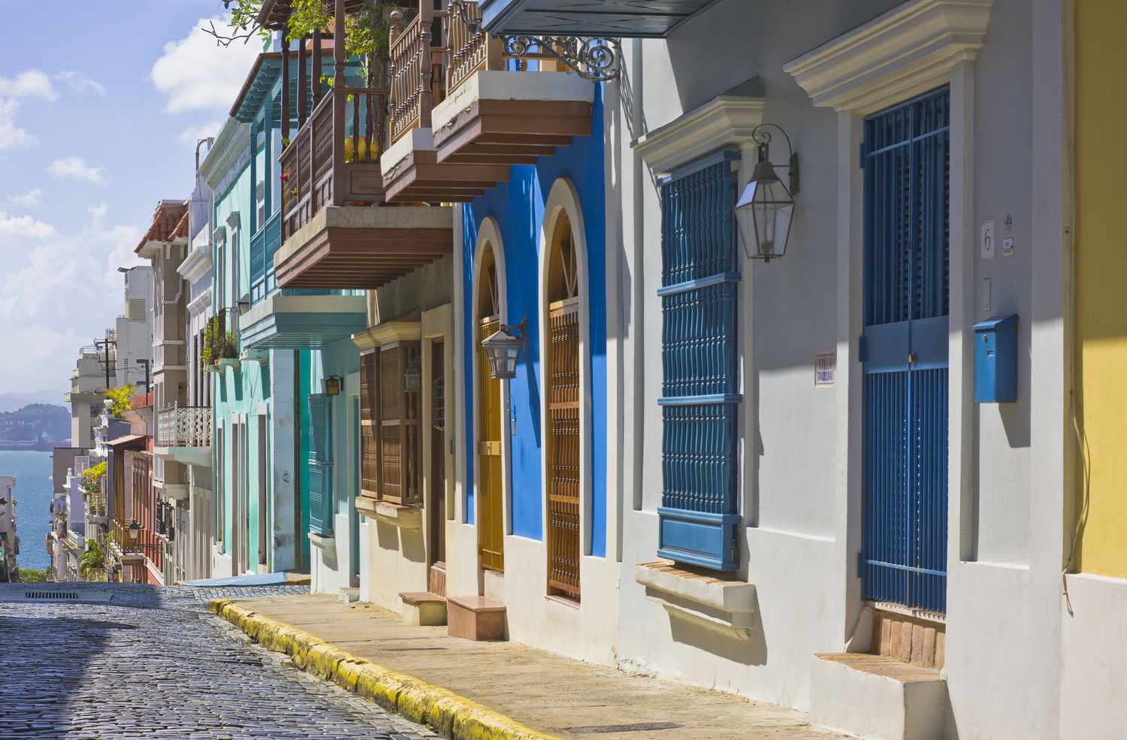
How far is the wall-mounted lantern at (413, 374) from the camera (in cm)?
1671.9
